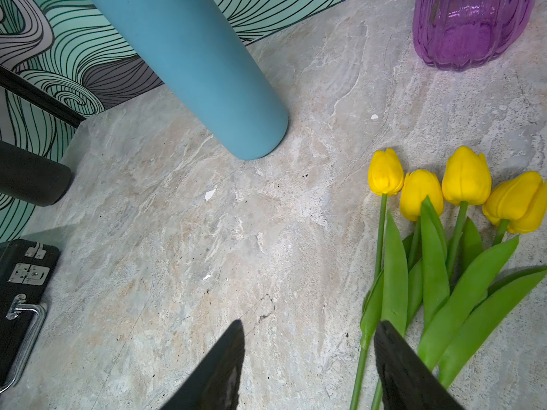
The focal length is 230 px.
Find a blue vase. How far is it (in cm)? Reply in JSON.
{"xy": [181, 35], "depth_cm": 20.6}
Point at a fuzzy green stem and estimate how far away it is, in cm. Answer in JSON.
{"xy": [461, 219], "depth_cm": 19.0}
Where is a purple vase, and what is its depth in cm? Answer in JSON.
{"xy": [463, 31], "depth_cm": 22.8}
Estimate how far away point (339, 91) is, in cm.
32.8
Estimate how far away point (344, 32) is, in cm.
37.6
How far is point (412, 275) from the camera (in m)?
0.190
